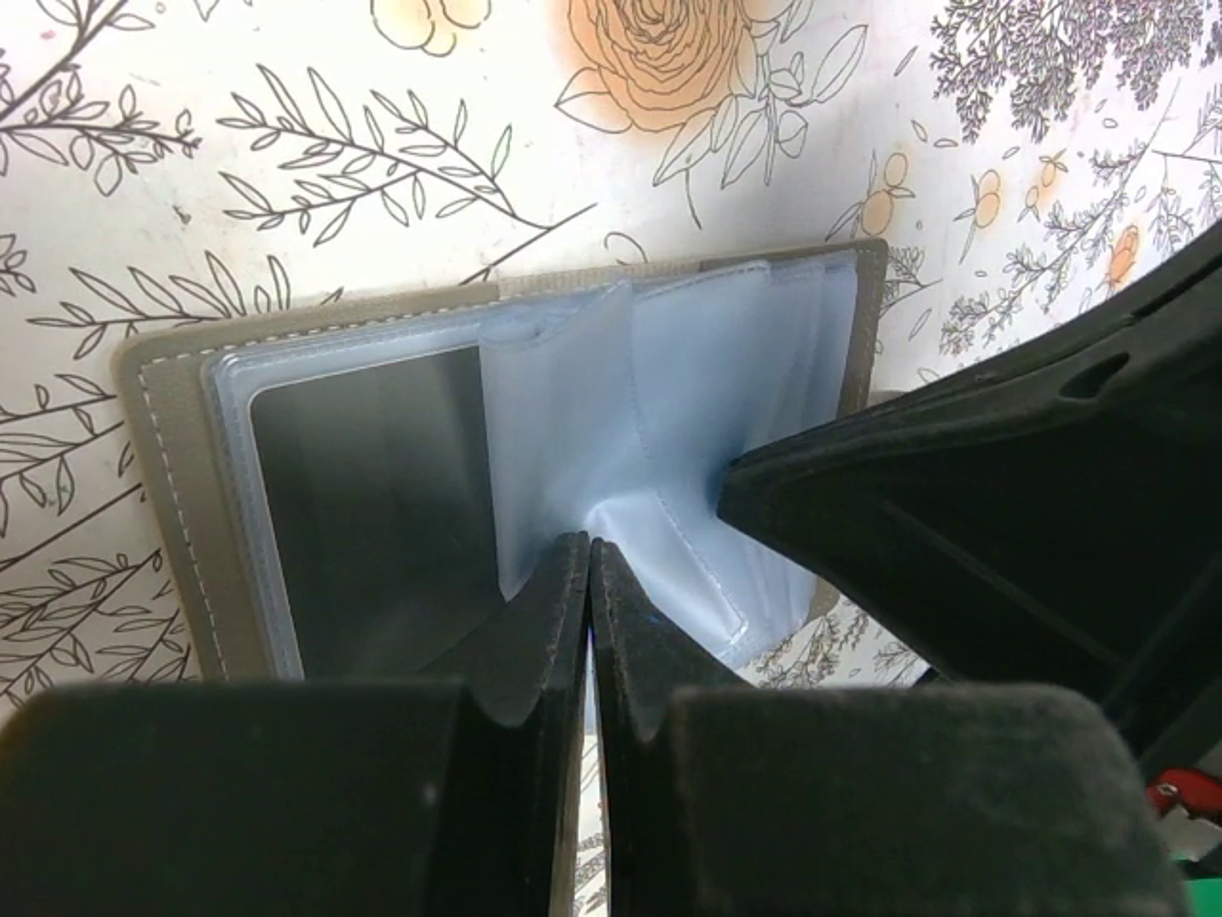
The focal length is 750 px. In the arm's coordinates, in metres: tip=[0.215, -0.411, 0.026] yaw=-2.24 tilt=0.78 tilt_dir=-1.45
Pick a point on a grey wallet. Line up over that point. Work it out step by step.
Grey wallet: at (163, 461)
Spot straight below the gripper: (564, 540)
Offset right in the picture ~ -0.068 m
Offset up in the picture ~ 0.030 m
Picture right, in the arm's axes = (cos(yaw), sin(yaw)) = (cos(-2.24), sin(-2.24)) = (-0.620, -0.784)
Picture up, in the arm's axes = (-sin(yaw), cos(yaw)) = (0.784, -0.620)
Move = offset right * picture right + offset up * picture up = -0.068 * (-0.620, -0.784) + 0.030 * (0.784, -0.620) = (0.066, 0.035) m
New position = tip + move = (0.215, -0.411) + (0.066, 0.035) = (0.281, -0.376) m
Length of the move = sqrt(0.066**2 + 0.035**2) = 0.075 m
Already lined up (within 0.02 m)? 0.075 >= 0.02, so no
